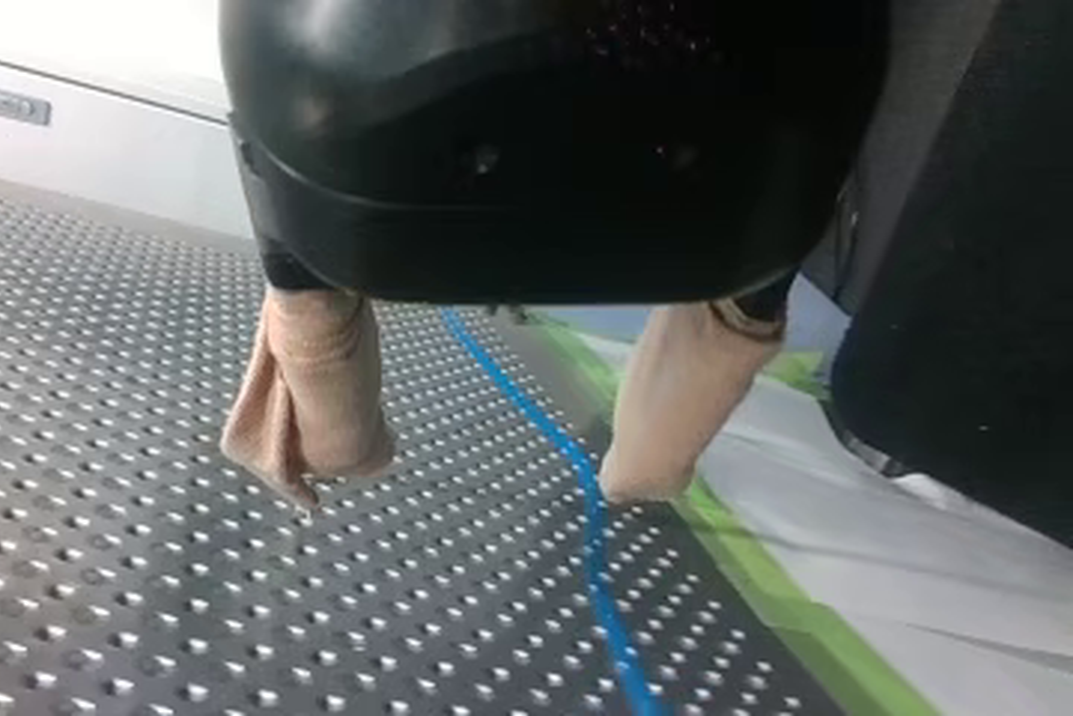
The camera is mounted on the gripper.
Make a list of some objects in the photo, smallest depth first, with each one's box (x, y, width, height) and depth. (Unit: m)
green tape: [536, 319, 400, 397], 0.401 m
black fabric: [835, 0, 238, 543], 0.748 m

